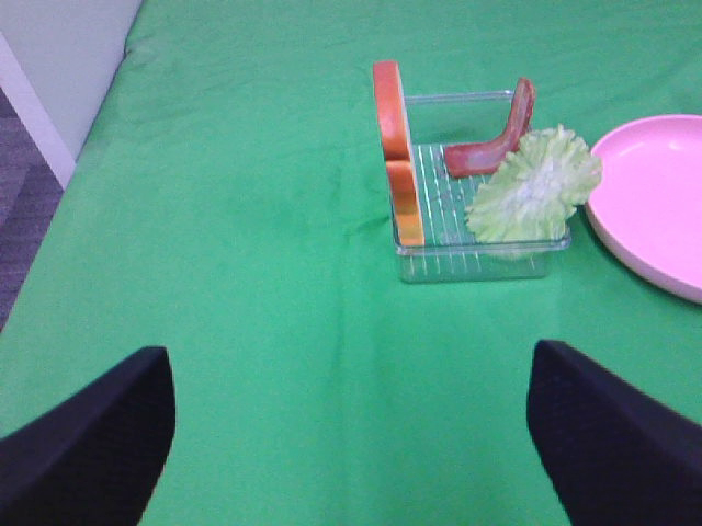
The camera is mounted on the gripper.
- Is the lettuce leftward or rightward of the gripper? Answer in JSON.
- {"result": "right"}
- How far is the lettuce beyond where the jaws currently end, along the gripper axis, in cm? Answer in JSON.
- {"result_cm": 32.8}
